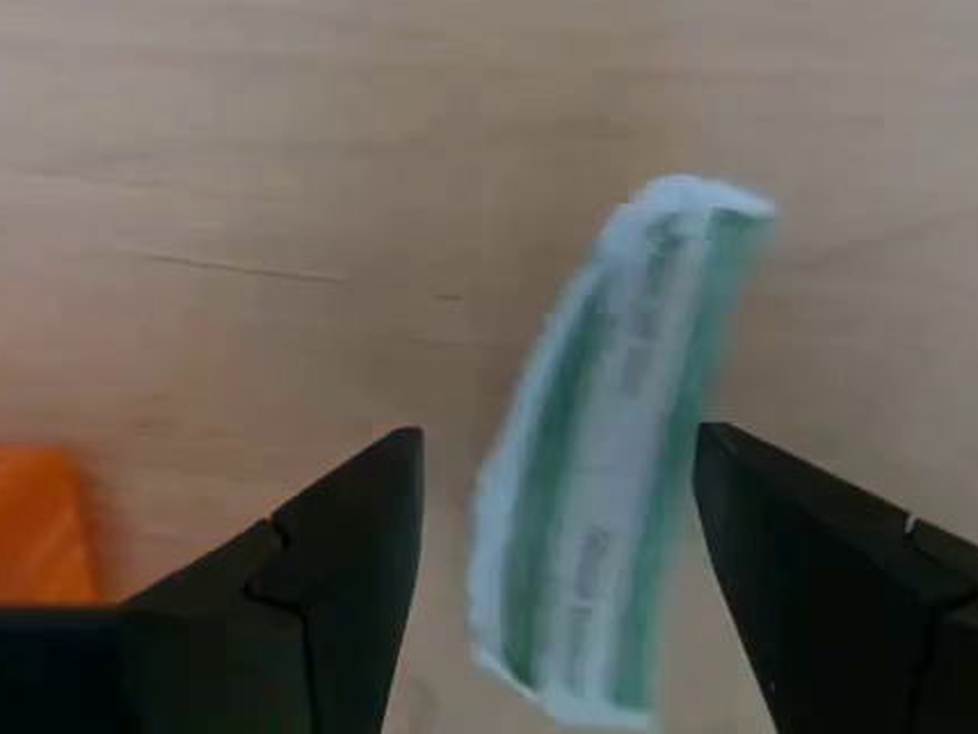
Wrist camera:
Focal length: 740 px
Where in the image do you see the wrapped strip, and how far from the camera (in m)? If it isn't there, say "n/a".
<608, 437>, 0.11 m
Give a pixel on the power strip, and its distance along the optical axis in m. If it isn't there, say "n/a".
n/a
